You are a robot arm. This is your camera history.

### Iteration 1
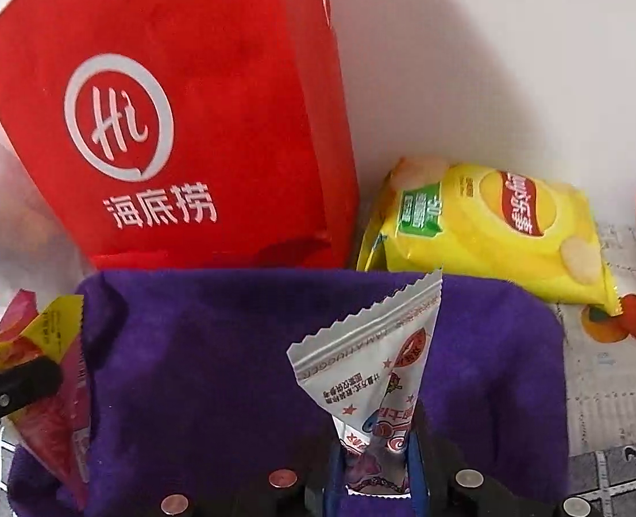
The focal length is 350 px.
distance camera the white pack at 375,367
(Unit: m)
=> 0.082 m
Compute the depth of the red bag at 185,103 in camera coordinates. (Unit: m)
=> 0.151 m
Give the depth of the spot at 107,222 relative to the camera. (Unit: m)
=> 0.227 m
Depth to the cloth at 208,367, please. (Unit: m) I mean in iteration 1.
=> 0.214 m

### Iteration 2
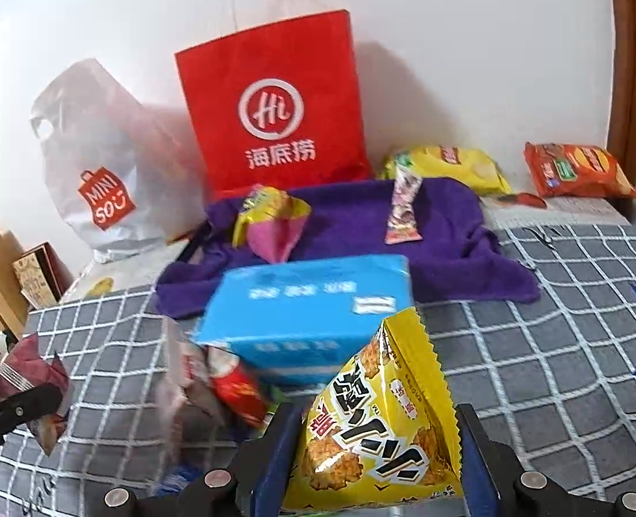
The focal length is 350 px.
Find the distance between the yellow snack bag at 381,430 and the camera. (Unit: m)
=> 0.084 m
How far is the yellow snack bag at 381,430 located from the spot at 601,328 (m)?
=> 0.264 m
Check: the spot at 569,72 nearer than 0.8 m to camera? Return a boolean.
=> true
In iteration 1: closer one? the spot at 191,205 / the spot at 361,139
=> the spot at 191,205
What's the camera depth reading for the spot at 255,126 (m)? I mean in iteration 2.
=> 0.442 m

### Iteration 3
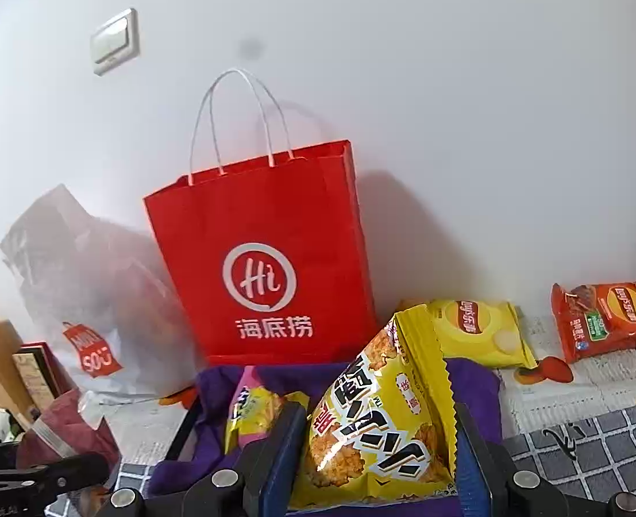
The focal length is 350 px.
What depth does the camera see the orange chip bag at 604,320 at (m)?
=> 0.352 m
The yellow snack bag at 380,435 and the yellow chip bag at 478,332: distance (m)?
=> 0.357 m
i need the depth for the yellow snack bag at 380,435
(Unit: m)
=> 0.087 m
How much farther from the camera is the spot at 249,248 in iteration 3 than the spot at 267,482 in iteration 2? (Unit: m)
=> 0.291 m
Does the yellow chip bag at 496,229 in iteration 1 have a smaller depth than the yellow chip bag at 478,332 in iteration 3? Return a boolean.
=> true

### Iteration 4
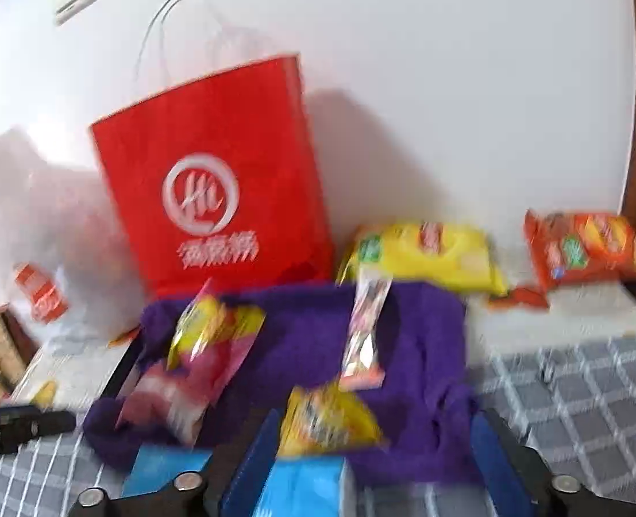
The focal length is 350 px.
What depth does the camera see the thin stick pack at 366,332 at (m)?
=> 0.304 m
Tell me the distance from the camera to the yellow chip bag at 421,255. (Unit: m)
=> 0.380 m
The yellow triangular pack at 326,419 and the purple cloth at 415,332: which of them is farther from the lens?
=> the purple cloth

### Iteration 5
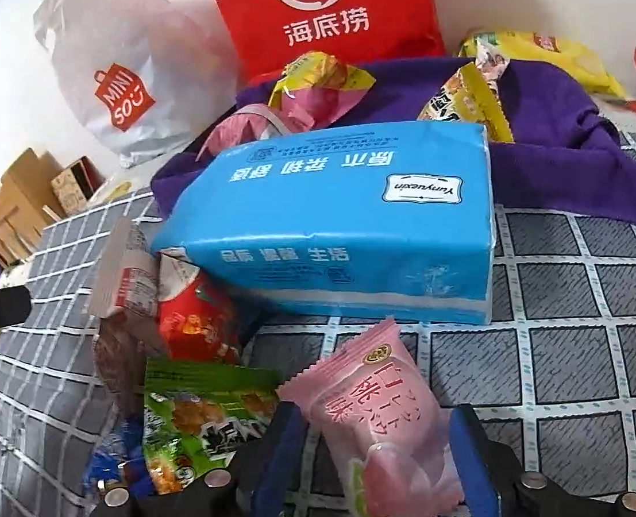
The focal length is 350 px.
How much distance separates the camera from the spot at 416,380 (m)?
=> 0.105 m

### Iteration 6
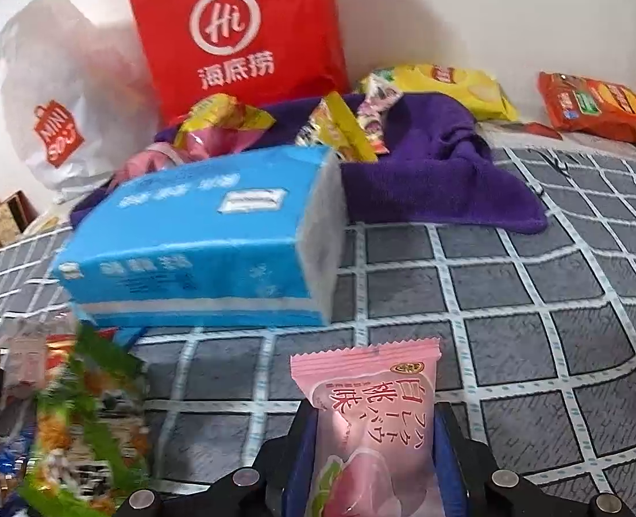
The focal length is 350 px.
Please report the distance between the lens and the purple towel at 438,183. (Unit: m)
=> 0.189 m
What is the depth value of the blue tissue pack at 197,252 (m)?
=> 0.134 m
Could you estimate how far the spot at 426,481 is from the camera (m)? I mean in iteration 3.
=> 0.082 m
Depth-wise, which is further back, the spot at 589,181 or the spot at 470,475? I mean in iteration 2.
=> the spot at 589,181
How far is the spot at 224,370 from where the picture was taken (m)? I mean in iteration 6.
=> 0.149 m
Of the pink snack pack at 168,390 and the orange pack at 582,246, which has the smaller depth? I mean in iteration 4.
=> the pink snack pack
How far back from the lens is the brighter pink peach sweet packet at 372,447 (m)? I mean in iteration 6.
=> 0.090 m
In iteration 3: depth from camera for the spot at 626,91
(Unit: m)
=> 0.296 m
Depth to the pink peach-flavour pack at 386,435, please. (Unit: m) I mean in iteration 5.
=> 0.092 m
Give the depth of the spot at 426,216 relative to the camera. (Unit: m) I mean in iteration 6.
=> 0.204 m
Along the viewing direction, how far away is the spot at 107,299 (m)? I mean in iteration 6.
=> 0.168 m
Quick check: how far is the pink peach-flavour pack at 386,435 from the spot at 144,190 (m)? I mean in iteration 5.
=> 0.349 m
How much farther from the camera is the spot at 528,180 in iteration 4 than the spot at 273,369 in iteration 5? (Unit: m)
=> 0.248 m
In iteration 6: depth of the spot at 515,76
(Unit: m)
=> 0.395 m
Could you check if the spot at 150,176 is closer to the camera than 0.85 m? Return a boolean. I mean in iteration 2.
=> true
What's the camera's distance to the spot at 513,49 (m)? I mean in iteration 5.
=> 0.282 m
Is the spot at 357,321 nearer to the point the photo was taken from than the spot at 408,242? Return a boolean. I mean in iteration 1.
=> true
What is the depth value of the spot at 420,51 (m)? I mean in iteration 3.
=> 0.340 m
